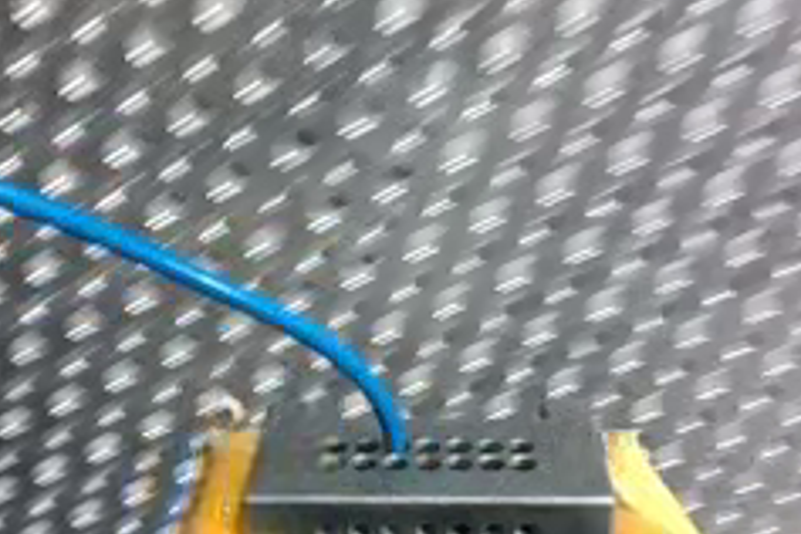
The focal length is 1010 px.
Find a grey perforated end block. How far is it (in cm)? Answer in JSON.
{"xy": [481, 505], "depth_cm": 11.0}
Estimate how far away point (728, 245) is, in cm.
28.1
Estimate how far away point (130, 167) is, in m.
0.27
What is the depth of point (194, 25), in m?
0.25
